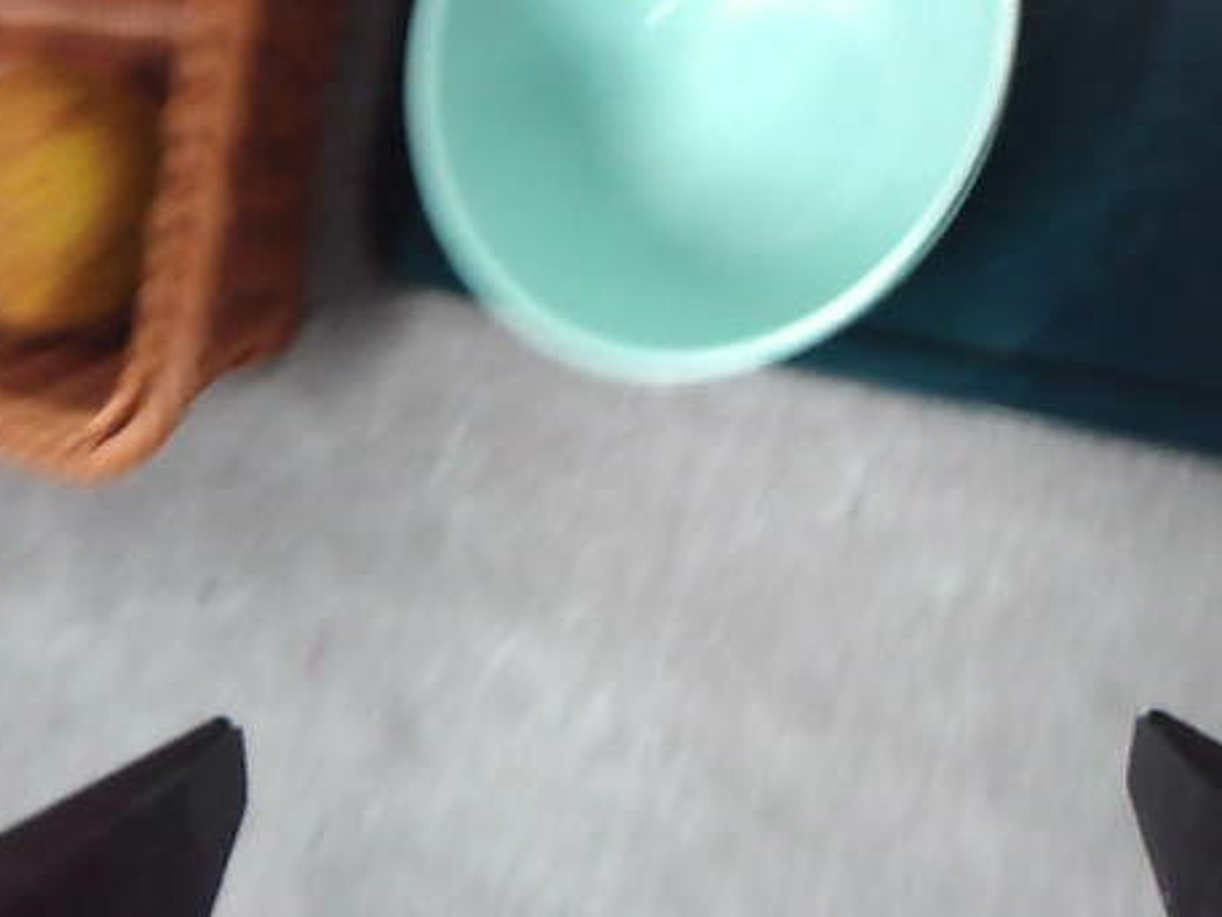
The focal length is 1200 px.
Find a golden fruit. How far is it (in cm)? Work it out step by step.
Pixel: (46, 193)
Edge pixels: (20, 339), (63, 61)
Span in pixels = √((63 - 20)² + (339 - 61)²) = 281 px
Real span ≈ 7.4 cm
Distance = focal length × real span / span in pixels = 1200 × 7.4 / 281 = 31.6 cm
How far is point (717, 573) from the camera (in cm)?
28.2
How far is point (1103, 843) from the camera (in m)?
0.246
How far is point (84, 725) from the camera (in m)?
0.376
